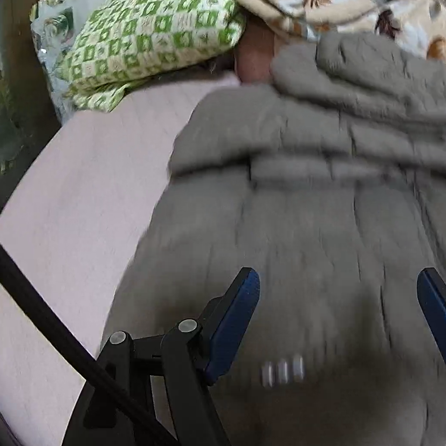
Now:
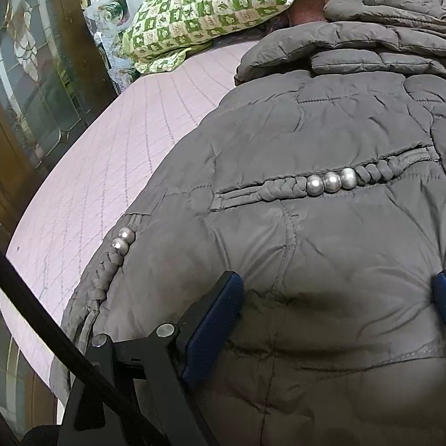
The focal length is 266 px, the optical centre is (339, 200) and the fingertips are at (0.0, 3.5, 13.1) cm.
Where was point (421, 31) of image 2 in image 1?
[379, 125]
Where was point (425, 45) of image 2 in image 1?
[382, 154]
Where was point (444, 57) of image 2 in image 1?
[402, 164]
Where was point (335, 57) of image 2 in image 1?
[277, 169]
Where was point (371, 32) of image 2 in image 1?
[321, 138]
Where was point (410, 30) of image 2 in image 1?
[366, 128]
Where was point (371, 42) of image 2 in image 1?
[320, 151]
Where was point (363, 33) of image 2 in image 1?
[311, 140]
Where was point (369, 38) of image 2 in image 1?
[318, 146]
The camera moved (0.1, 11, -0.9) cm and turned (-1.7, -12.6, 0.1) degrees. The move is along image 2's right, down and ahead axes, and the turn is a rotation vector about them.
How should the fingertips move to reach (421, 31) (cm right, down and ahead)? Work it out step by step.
Same point in image 1: (379, 125)
Lens distortion: too large to triangulate
Depth ≈ 23.9 cm
Right of the camera ≈ 9.1 cm
Down from the camera ≈ -18.7 cm
Offset = (right, down, depth) - fingertips = (9.1, -18.7, 23.9) - (0.0, 3.5, 13.1) = (9.1, -22.2, 10.8) cm
Would closing now pinch that exact spot? no
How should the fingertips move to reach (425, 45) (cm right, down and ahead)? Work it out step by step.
Same point in image 1: (382, 154)
Lens distortion: too large to triangulate
Depth ≈ 22.6 cm
Right of the camera ≈ 8.8 cm
Down from the camera ≈ -15.7 cm
Offset = (right, down, depth) - fingertips = (8.8, -15.7, 22.6) - (0.0, 3.5, 13.1) = (8.8, -19.2, 9.5) cm
Would closing now pinch that exact spot? no
